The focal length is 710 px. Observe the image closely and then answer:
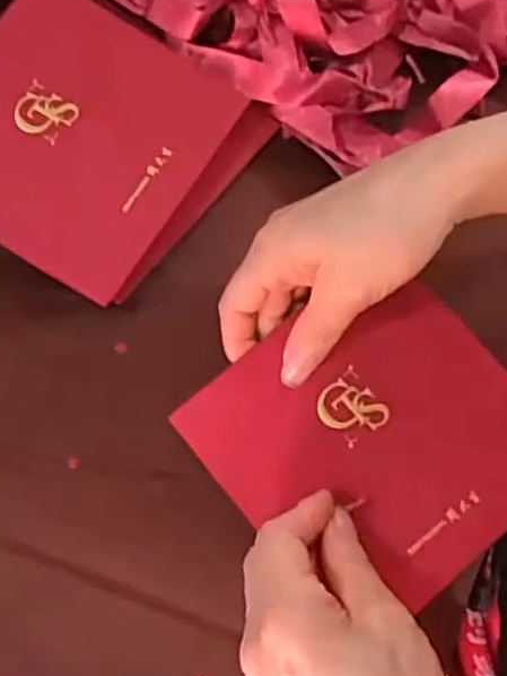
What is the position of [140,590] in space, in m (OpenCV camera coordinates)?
(-0.054, 0.120, 0.334)

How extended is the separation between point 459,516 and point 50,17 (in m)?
0.34

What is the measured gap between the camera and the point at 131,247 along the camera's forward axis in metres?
0.36

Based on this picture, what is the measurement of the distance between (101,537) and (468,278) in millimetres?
234

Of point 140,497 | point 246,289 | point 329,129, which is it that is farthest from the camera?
point 329,129

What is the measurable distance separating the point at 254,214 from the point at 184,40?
0.10 metres

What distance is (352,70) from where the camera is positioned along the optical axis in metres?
0.41

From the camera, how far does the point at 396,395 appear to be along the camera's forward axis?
33.7cm

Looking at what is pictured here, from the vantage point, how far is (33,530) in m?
0.34

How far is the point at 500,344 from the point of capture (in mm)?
391

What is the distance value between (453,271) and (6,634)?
290mm

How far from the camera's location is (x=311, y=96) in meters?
0.39

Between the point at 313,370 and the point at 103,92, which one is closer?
the point at 313,370

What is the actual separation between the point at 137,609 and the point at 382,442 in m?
0.14

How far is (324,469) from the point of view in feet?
1.09

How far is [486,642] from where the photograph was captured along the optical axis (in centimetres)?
34.9

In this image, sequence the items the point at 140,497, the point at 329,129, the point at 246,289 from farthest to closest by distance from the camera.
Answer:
the point at 329,129
the point at 140,497
the point at 246,289

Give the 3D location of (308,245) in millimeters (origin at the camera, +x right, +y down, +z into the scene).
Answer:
(23, -38, 294)

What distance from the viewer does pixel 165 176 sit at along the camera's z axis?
36.6 centimetres

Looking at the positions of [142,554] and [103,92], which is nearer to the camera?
[142,554]

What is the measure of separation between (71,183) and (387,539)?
9.24 inches

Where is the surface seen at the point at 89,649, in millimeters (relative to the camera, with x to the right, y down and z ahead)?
(-75, 143, 322)
